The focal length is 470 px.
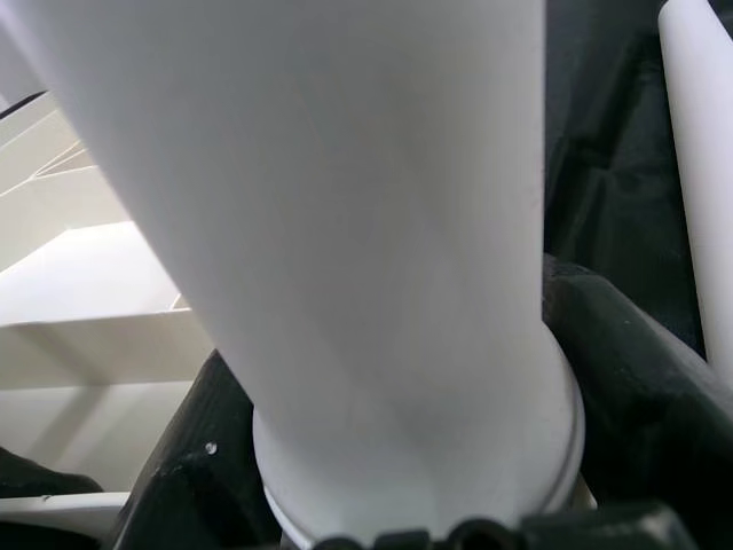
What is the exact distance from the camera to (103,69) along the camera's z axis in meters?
0.045

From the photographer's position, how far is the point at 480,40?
46 mm

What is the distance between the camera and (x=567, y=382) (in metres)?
0.062

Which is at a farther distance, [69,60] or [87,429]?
[87,429]

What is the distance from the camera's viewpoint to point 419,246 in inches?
2.09

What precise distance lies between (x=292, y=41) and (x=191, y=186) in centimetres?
1.9

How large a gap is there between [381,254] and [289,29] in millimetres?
24

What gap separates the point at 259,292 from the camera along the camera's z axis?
0.057 meters

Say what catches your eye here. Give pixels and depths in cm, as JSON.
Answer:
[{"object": "leg", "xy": [345, 229], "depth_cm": 5.1}]

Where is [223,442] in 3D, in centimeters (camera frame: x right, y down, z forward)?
(-1.9, 2.3, 6.0)

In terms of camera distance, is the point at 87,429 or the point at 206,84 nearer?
the point at 206,84

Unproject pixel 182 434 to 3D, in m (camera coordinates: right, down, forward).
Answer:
(-0.024, 0.022, 0.061)

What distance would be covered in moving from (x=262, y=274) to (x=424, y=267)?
19mm

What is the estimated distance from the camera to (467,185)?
0.052 m

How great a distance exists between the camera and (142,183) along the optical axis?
52mm

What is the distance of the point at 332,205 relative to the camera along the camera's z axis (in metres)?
0.049

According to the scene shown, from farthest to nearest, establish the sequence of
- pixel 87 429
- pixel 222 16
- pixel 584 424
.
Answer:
pixel 87 429 > pixel 584 424 > pixel 222 16

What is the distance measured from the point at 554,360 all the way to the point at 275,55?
5.0 centimetres
